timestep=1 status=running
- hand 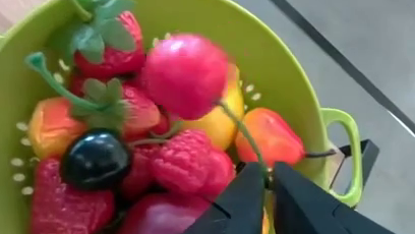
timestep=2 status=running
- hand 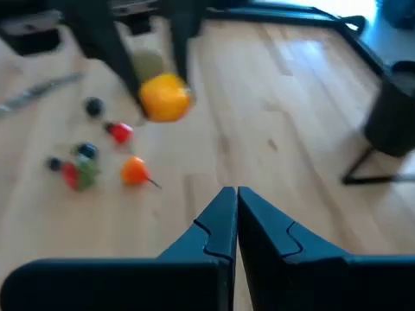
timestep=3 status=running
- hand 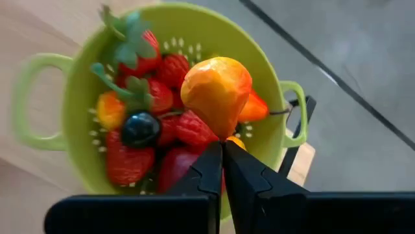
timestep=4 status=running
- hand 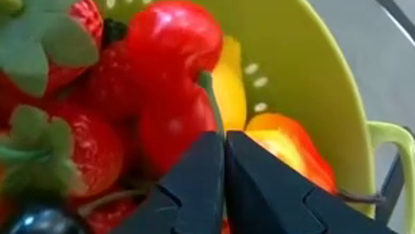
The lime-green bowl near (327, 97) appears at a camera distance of 158 millimetres.
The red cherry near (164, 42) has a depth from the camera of 112 millimetres.
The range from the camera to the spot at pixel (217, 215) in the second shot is 80 millimetres.
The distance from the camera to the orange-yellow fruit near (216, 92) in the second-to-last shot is 91 millimetres.
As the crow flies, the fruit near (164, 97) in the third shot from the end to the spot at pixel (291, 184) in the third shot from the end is 234 millimetres.
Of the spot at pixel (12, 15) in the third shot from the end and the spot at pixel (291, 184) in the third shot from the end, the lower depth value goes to the spot at pixel (12, 15) in the third shot from the end.
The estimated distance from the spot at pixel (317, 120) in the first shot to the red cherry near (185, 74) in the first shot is 77 millimetres.
